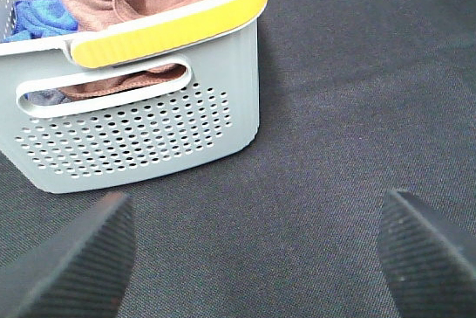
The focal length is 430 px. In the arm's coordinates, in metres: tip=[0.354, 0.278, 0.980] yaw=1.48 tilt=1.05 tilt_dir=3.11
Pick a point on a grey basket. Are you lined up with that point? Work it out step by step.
Grey basket: pixel (153, 129)
Going straight down, the gripper lands: below the picture
Offset right in the picture ≈ -0.100 m
Offset up in the picture ≈ 0.165 m
Picture right, in the arm's axes = (cos(yaw), sin(yaw)) = (cos(1.48), sin(1.48)) = (0.091, 0.996)
Picture up, in the arm's axes = (-sin(yaw), cos(yaw)) = (-0.996, 0.091)
Move = offset right × picture right + offset up × picture up = -0.100 × (0.091, 0.996) + 0.165 × (-0.996, 0.091) = (-0.173, -0.085) m
Goal = tip + move = (0.354, 0.278) + (-0.173, -0.085) = (0.181, 0.193) m
Length of the move = √((-0.173)² + (-0.085)²) = 0.193 m
Lined up (within 0.02 m)? 0.193 ≥ 0.02, so no
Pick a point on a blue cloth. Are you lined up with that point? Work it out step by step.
Blue cloth: pixel (35, 17)
Going straight down, the gripper lands: below the picture
Offset right in the picture ≈ -0.254 m
Offset up in the picture ≈ 0.324 m
Picture right, in the arm's axes = (cos(yaw), sin(yaw)) = (cos(1.48), sin(1.48)) = (0.091, 0.996)
Picture up, in the arm's axes = (-sin(yaw), cos(yaw)) = (-0.996, 0.091)
Move = offset right × picture right + offset up × picture up = -0.254 × (0.091, 0.996) + 0.324 × (-0.996, 0.091) = (-0.346, -0.223) m
Goal = tip + move = (0.354, 0.278) + (-0.346, -0.223) = (0.008, 0.055) m
Length of the move = √((-0.346)² + (-0.223)²) = 0.412 m
Lined up (within 0.02 m)? 0.412 ≥ 0.02, so no
